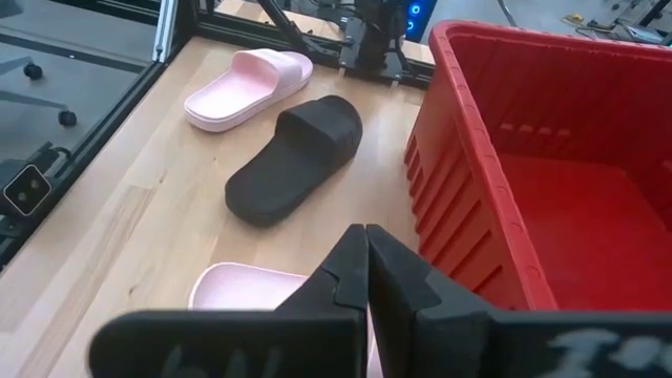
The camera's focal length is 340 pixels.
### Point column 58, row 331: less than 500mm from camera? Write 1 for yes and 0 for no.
1

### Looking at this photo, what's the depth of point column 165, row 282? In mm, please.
359mm

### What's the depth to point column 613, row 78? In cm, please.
47.4cm

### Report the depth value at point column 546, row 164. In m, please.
0.588m

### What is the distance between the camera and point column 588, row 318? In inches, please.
1.4in

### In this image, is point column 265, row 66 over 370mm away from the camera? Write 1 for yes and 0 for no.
1

